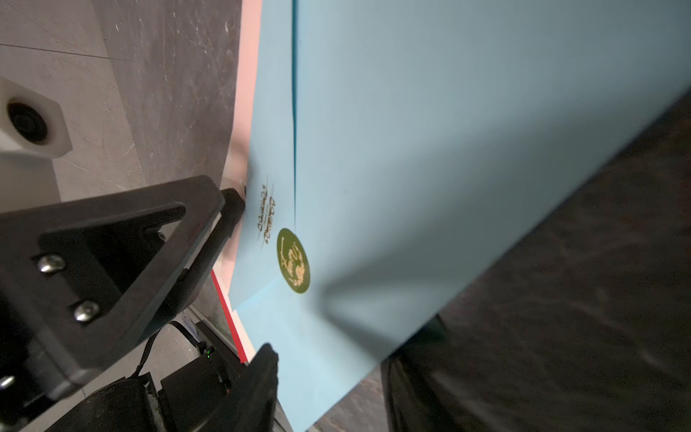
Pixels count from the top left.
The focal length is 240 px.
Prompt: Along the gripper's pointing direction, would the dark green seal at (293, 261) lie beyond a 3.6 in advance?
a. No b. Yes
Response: a

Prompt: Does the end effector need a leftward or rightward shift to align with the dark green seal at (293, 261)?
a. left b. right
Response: a

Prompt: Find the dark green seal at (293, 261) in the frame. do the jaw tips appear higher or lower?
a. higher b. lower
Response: b

